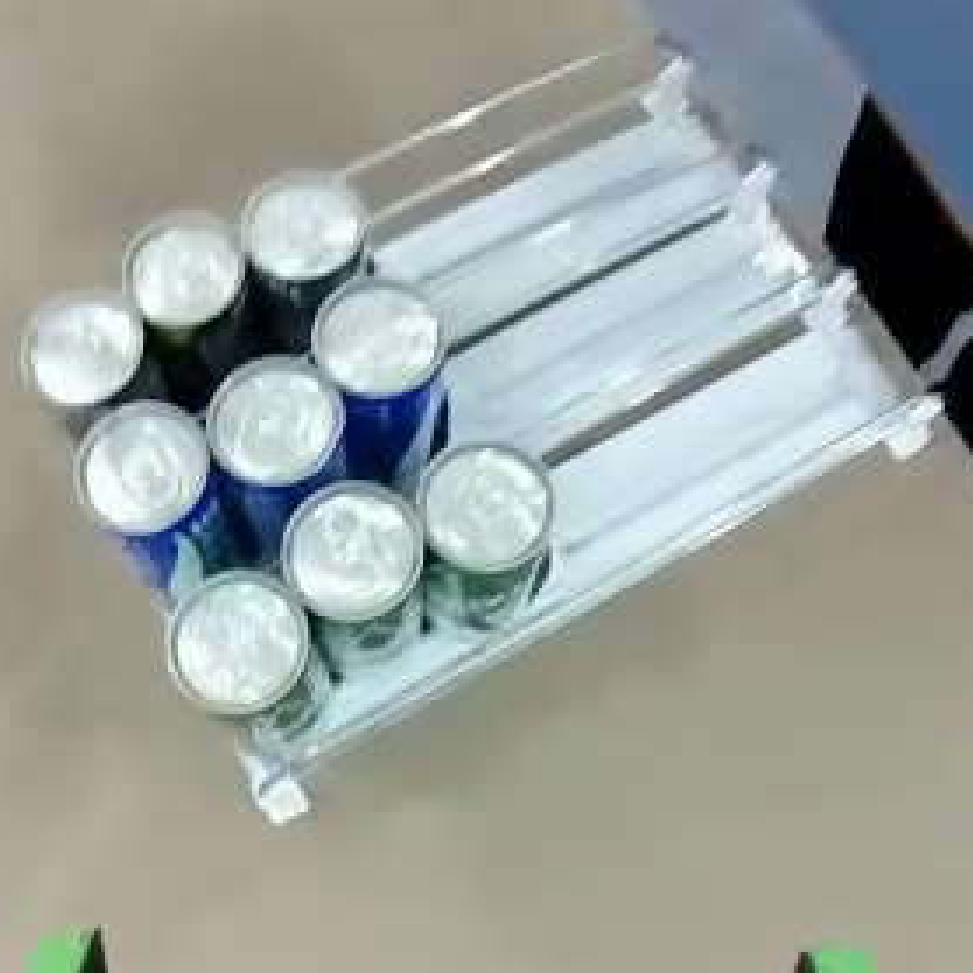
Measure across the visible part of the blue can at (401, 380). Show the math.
Real size ≈ 3.9 cm
Endpoints: (345, 399), (441, 367)
Apparent size = √((441 − 345)² + (399 − 367)²) = 101 px
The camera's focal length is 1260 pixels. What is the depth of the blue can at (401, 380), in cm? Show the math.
Depth = focal length × real size ÷ apparent size = 1260 × 3.9 ÷ 101 = 48.7 cm
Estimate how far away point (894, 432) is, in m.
0.607
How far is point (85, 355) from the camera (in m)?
0.491
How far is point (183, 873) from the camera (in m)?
0.569
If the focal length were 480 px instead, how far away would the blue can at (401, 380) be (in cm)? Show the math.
Depth = focal length × real size ÷ apparent size = 480 × 3.9 ÷ 101 = 18.5 cm
